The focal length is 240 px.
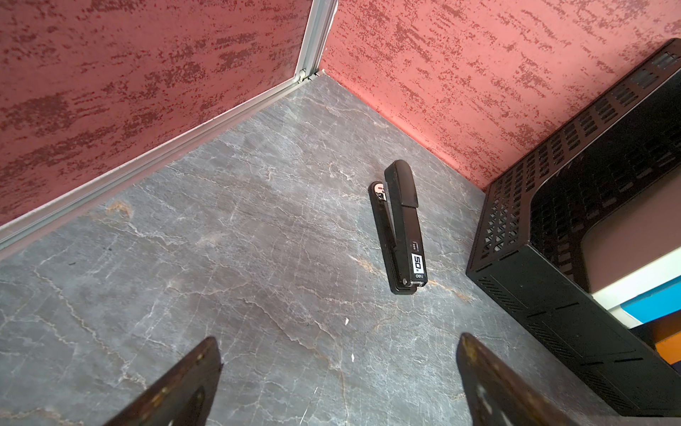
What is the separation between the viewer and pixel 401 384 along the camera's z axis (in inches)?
8.72

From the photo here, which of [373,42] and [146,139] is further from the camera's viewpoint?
[373,42]

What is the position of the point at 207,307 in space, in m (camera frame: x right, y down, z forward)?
(-0.106, 0.073, 0.194)

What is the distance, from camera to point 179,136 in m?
0.323

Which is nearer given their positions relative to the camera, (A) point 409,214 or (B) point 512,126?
(A) point 409,214

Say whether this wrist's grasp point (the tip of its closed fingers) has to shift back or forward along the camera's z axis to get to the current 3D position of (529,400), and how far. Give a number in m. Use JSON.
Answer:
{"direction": "back", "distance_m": 0.032}

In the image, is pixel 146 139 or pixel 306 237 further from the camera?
pixel 146 139

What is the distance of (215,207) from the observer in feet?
0.787

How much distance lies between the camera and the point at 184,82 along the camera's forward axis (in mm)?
286

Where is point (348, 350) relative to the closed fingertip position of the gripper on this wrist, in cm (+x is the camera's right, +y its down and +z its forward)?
(1.0, 7.0, 12.4)

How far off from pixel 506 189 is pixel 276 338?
423 millimetres

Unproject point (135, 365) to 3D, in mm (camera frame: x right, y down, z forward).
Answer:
(-136, 97, 160)

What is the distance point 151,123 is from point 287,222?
19.3cm

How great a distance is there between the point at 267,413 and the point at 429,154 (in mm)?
446

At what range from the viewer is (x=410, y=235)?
26.6cm

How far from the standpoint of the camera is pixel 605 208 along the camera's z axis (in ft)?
1.060

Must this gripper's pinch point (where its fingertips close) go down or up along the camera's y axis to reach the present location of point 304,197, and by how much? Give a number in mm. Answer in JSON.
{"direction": "up", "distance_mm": 65}

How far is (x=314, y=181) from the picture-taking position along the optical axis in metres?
0.310

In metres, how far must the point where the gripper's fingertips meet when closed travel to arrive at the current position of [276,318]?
0.132

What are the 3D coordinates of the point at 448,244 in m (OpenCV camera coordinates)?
(0.161, 0.047, 0.349)

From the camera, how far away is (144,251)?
0.197 m

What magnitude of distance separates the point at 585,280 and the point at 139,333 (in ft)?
1.463

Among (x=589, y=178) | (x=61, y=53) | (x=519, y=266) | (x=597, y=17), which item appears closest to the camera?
(x=61, y=53)

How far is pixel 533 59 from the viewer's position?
366 mm

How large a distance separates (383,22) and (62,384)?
1.807 ft

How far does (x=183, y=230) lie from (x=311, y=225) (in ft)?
0.408

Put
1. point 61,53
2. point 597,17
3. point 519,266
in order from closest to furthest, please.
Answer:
point 61,53, point 519,266, point 597,17
